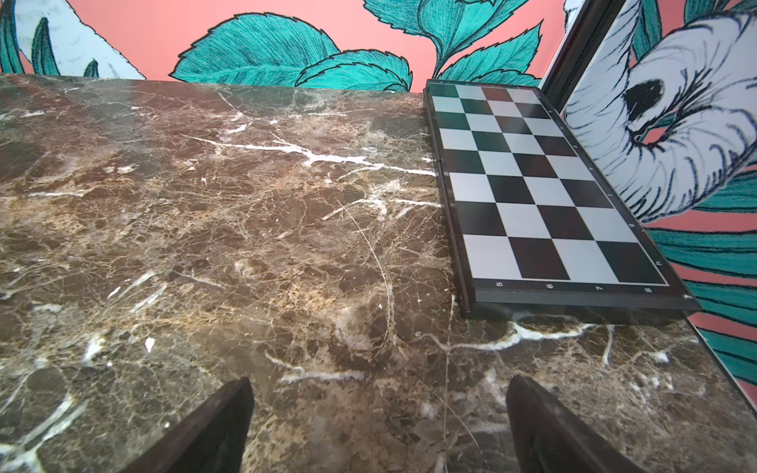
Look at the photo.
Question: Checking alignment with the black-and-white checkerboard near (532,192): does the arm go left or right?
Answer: right

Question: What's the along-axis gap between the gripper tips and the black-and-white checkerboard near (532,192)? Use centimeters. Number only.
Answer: 13.5

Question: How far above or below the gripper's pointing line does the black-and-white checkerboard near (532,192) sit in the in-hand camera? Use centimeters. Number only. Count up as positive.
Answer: +3.0

